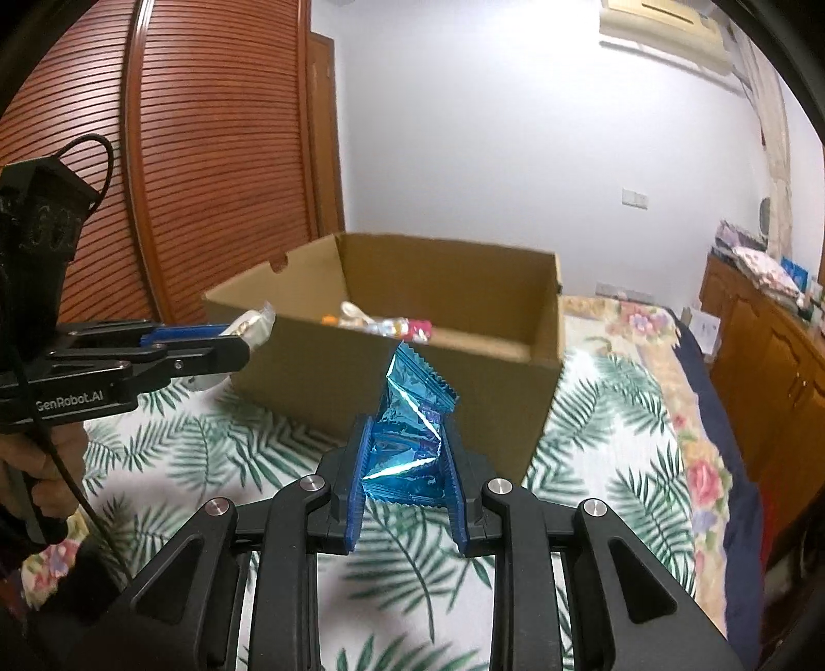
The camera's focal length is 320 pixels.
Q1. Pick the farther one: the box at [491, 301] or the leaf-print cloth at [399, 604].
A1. The box.

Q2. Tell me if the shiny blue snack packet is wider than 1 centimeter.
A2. Yes.

